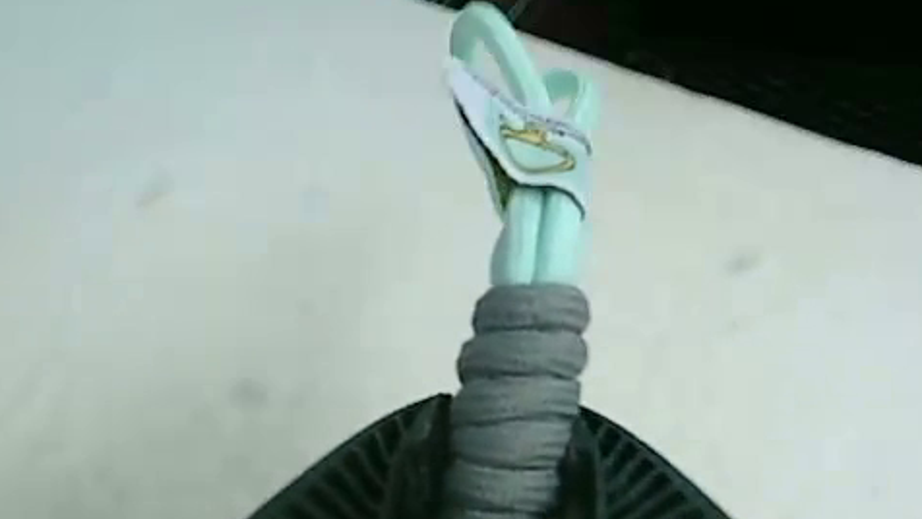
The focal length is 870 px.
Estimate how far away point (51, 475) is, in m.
0.326
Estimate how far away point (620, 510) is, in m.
0.110
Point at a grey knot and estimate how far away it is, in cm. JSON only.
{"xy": [518, 401], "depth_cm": 13.0}
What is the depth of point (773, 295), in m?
0.392
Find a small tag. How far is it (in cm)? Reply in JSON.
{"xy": [525, 148], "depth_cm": 14.4}
